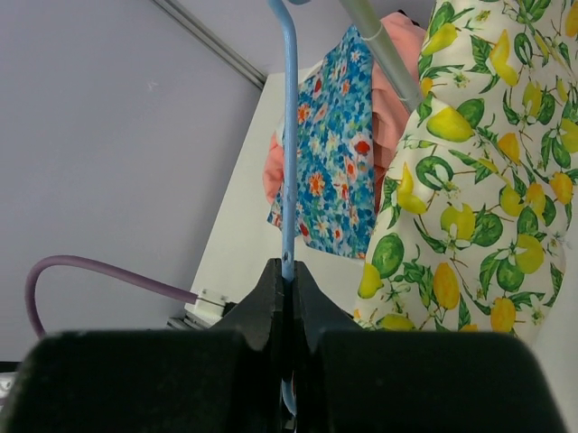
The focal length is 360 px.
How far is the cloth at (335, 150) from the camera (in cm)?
60.4
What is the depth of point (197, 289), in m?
0.939
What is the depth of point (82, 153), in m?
0.754
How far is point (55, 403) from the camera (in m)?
0.030
